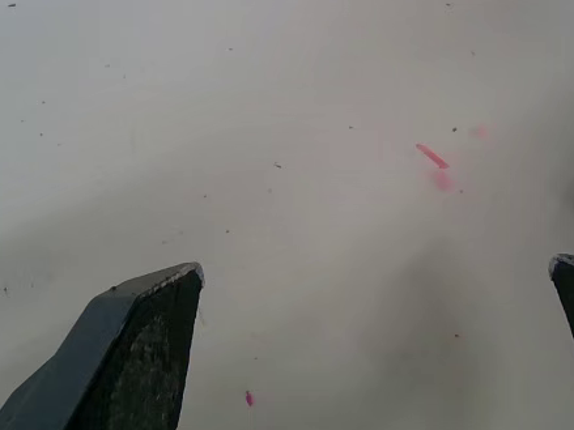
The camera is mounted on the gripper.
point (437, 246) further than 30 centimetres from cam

No

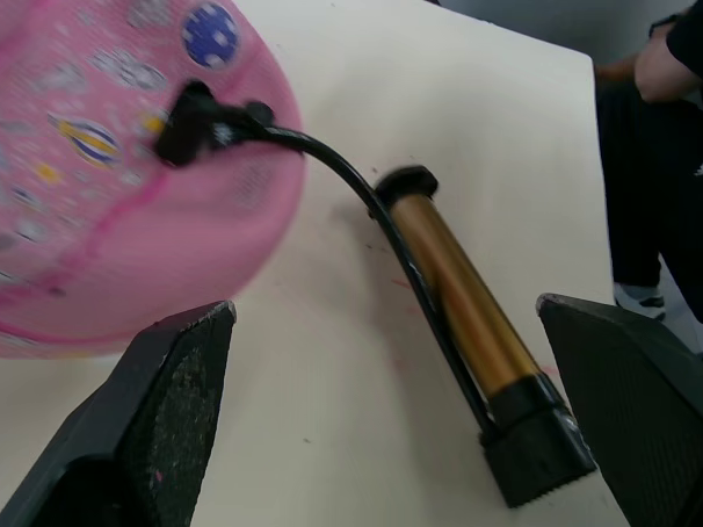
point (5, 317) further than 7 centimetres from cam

Yes

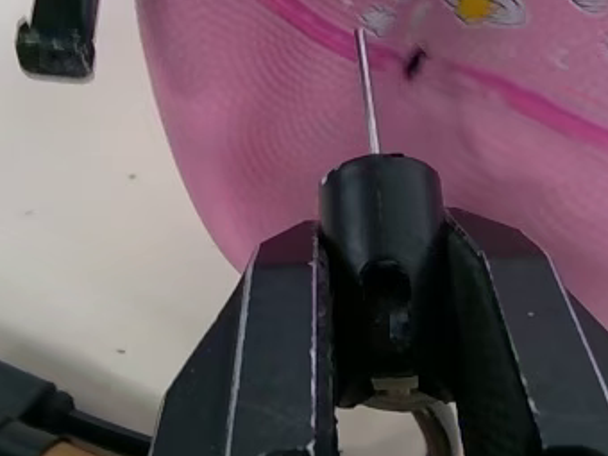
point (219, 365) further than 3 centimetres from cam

Yes

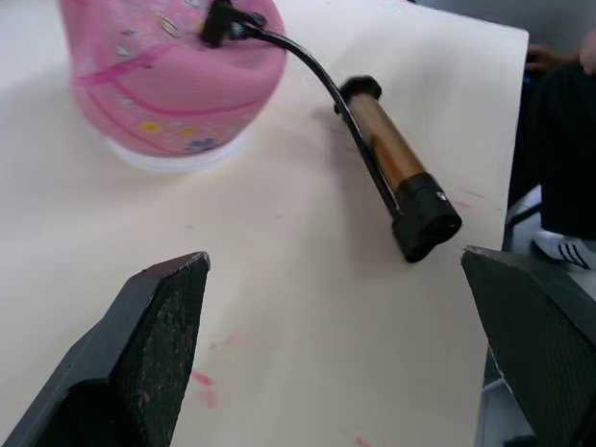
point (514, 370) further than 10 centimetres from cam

No

